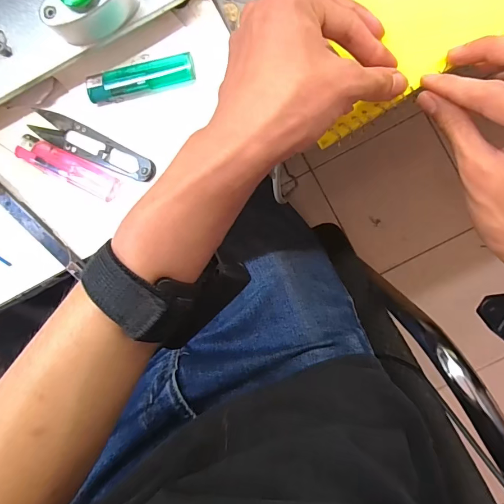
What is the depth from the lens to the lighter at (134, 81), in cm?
26.7
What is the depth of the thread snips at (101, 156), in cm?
27.6
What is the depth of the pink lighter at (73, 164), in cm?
27.1
